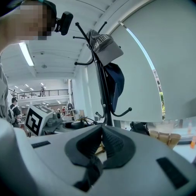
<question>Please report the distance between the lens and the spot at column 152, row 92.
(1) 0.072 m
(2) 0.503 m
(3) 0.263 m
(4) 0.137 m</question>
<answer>2</answer>
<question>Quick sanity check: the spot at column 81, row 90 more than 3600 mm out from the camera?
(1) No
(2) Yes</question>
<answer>1</answer>
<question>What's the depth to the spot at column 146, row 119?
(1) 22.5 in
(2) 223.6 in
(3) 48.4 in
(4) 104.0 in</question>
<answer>1</answer>
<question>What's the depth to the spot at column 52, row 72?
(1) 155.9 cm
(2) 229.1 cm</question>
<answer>2</answer>
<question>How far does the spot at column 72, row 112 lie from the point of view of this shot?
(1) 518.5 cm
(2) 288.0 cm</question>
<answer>2</answer>
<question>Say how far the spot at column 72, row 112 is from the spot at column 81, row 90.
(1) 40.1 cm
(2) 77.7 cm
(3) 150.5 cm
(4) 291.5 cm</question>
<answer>3</answer>
